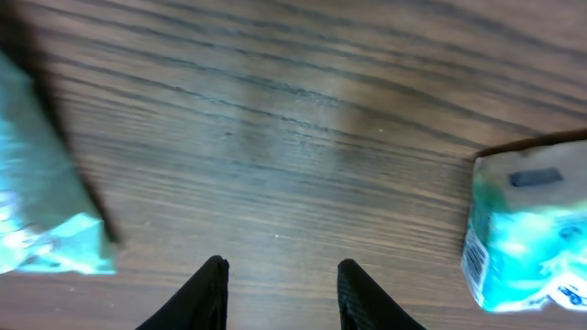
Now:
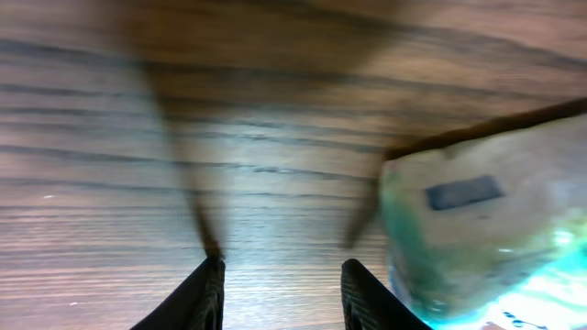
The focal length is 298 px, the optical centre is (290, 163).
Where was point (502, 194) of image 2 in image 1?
moved
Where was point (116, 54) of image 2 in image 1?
[533, 35]
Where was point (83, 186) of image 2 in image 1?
[410, 126]
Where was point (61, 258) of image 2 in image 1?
[321, 187]
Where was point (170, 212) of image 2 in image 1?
[441, 159]
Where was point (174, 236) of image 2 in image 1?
[420, 182]
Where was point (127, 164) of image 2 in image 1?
[457, 114]
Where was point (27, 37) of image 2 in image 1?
[497, 17]
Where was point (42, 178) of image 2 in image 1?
[392, 114]
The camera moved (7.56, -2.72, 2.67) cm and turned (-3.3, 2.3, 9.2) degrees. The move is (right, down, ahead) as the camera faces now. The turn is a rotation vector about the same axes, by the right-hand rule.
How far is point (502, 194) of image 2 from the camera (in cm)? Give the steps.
In image 1: it moved, so can't triangulate
Estimated depth ≈ 5.5 cm
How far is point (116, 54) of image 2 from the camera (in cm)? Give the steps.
In image 1: (533, 35)
Lens distortion: small
With the camera's turn undone = (533, 35) rotated by (3.3, -2.3, -9.2) degrees = (496, -18)
Shift in x = 496 - 116 = 380 px
Pixels from centre = 496 - 290 = 206 px
Depth = (focal length × move right - pixels from centre × move ahead) / shift = (298 × 7.56 - 206 × 2.67) / 380 = (2252.88 - 550.02) / 380 = 1702.86 / 380 = 4.5 cm
